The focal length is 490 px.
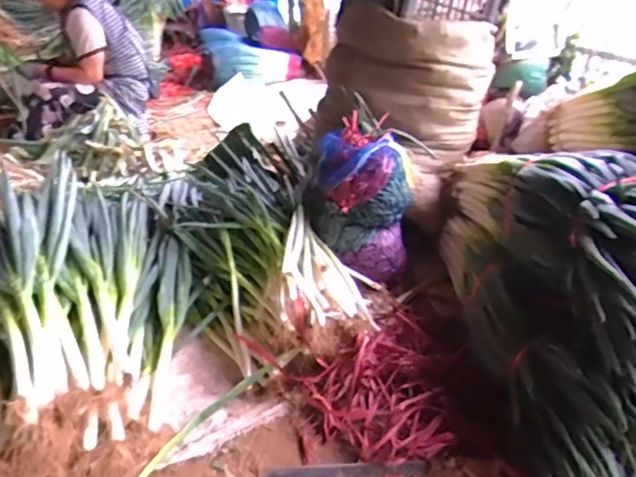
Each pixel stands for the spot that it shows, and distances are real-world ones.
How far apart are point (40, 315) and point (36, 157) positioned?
121.9cm

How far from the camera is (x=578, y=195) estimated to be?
968 millimetres

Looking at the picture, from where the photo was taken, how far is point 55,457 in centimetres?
91.9

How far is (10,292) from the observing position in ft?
3.80

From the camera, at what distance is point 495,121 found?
166.5 centimetres

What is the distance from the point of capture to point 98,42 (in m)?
2.18

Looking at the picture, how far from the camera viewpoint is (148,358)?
123.6 centimetres

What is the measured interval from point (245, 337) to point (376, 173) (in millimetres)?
543

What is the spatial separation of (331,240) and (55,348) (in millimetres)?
739

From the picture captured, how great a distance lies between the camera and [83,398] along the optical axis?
0.98 m

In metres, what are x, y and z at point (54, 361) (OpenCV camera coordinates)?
(-0.563, 0.263, 1.047)

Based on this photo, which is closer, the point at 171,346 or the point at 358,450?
the point at 358,450

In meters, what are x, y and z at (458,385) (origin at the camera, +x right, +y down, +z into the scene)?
(0.317, 0.330, 1.104)

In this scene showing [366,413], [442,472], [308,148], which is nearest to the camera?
[442,472]

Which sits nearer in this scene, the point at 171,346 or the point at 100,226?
the point at 171,346

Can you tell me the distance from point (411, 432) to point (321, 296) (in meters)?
0.38

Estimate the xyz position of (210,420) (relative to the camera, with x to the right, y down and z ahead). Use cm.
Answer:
(-24.5, 41.3, 111.5)

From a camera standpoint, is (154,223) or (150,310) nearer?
(150,310)

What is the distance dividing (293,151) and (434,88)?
2.414 feet

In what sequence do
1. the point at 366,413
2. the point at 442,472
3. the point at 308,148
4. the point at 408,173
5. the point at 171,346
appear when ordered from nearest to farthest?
the point at 442,472 < the point at 366,413 < the point at 171,346 < the point at 408,173 < the point at 308,148

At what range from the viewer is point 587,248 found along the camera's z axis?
32.26 inches

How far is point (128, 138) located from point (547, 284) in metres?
1.81

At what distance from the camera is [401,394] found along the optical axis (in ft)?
3.62
